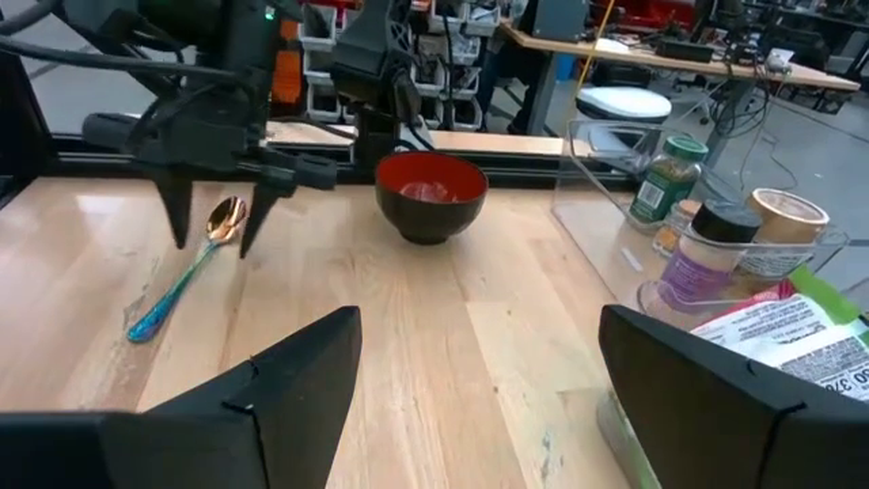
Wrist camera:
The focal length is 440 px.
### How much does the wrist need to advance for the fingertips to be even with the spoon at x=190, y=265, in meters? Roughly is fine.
0.26 m.

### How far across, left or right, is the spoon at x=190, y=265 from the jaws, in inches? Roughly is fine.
9 in to the left.

